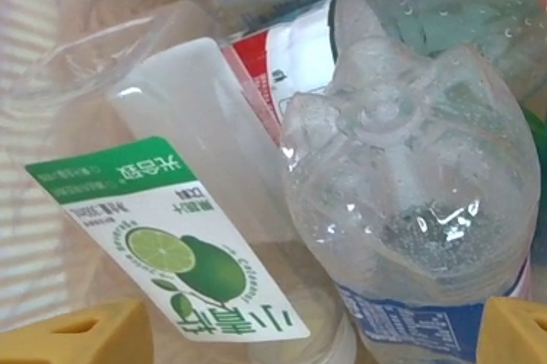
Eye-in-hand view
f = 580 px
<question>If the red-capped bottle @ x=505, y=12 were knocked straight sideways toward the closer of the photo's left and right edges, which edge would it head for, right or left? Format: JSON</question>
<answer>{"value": "right"}</answer>
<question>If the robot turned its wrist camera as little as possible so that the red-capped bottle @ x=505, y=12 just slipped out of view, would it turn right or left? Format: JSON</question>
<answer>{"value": "left"}</answer>
